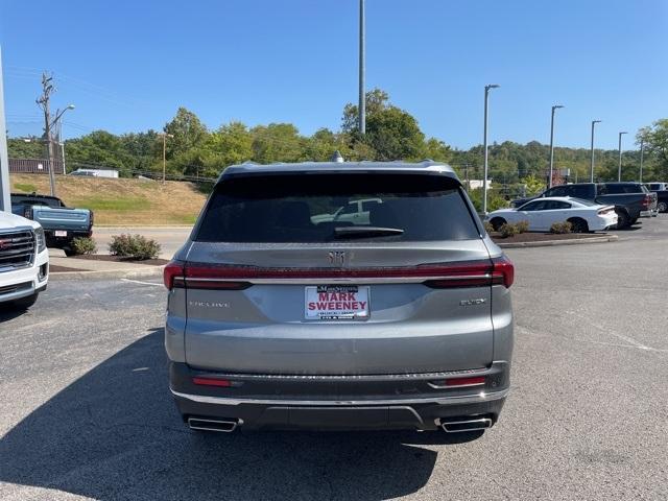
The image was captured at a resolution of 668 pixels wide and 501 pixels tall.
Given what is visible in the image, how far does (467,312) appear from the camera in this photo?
2.98 m

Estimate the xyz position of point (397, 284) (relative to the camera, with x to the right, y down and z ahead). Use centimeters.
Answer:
(33, 18, 295)

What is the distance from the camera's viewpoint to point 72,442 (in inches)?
152

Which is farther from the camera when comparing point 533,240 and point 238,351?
point 533,240

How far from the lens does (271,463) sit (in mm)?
3570

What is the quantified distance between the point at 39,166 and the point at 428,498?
72.2 metres

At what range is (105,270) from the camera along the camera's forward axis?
37.7ft

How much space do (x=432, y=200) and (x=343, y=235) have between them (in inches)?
23.4

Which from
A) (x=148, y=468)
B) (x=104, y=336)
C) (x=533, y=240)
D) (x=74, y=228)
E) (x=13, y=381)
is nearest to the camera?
(x=148, y=468)

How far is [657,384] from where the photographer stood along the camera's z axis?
4906 millimetres

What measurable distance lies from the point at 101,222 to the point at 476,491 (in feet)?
127

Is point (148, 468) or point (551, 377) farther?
point (551, 377)

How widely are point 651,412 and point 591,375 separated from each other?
911 millimetres

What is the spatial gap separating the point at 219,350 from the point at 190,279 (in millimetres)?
413

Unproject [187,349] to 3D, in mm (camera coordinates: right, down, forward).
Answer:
(-794, 534, 3006)

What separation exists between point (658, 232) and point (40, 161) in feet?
213

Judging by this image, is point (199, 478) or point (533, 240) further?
point (533, 240)

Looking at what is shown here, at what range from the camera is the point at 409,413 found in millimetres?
2938

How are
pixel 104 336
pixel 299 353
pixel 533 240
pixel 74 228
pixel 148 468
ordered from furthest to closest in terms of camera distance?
pixel 533 240 > pixel 74 228 > pixel 104 336 > pixel 148 468 > pixel 299 353

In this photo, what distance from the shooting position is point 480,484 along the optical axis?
3.29 metres

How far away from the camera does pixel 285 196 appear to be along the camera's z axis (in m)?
3.26

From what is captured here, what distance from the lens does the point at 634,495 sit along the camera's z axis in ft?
10.3

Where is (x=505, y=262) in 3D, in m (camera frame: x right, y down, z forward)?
(0.95, 0.07, 3.06)
